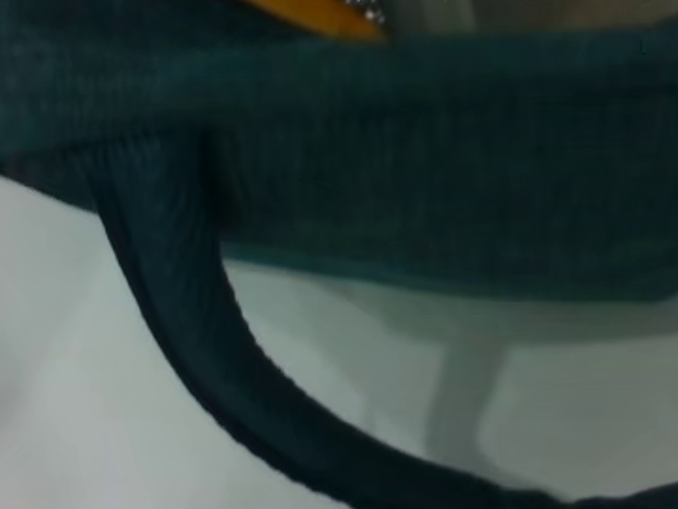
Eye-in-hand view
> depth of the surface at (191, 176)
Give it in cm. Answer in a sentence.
The camera is separated from the surface at (191, 176) by 17.3cm.
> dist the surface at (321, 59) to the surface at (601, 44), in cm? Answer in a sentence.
The surface at (321, 59) and the surface at (601, 44) are 4.1cm apart.
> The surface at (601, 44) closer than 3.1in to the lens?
No.
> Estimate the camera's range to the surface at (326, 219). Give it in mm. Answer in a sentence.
The camera sees the surface at (326, 219) at a depth of 188mm.
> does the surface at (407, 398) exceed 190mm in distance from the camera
Yes.
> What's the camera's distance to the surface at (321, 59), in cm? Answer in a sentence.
The surface at (321, 59) is at a depth of 16.8cm.
